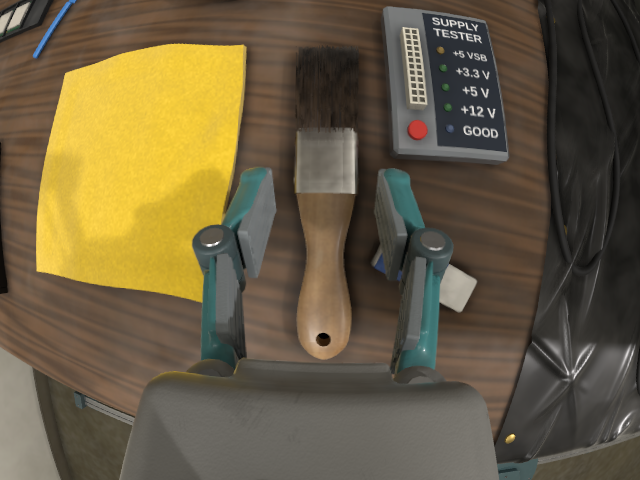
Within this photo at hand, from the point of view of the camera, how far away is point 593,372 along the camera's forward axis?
18.1cm

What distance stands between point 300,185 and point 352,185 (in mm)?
28

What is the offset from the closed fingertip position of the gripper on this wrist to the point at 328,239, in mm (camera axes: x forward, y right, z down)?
(38, 3, 14)

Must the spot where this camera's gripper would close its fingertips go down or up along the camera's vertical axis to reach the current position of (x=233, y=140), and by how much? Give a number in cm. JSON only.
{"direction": "up", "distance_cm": 4.5}

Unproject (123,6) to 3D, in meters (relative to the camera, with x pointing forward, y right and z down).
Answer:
(0.189, -0.170, -0.202)

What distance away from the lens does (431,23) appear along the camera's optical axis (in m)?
0.164

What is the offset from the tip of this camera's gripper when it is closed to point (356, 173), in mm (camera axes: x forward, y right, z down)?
(37, 18, -23)

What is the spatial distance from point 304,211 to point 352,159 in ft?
0.128

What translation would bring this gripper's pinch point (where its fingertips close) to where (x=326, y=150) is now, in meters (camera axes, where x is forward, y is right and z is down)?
(0.036, 0.002, -0.035)

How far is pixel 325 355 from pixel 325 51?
18.0 cm

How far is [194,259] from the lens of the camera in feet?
0.606

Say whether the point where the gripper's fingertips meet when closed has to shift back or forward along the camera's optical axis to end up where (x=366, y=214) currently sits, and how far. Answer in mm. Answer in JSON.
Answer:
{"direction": "forward", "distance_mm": 51}

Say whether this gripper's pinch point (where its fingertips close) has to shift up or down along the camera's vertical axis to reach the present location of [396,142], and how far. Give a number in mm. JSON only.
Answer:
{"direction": "up", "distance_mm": 40}

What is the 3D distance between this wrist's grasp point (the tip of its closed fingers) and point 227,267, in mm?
55

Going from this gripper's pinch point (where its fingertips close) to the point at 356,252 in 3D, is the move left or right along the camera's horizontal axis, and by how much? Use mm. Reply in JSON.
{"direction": "right", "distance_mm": 20}

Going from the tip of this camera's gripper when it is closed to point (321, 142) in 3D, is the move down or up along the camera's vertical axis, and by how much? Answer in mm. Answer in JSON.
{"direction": "up", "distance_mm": 40}

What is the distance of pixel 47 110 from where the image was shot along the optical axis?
0.633 feet

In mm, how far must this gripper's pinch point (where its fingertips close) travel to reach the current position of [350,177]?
44

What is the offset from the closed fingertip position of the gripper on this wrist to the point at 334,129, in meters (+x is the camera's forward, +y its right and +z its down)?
(0.035, 0.006, -0.047)

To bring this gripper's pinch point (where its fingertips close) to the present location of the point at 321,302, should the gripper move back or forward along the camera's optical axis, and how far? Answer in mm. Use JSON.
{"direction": "forward", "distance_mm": 37}
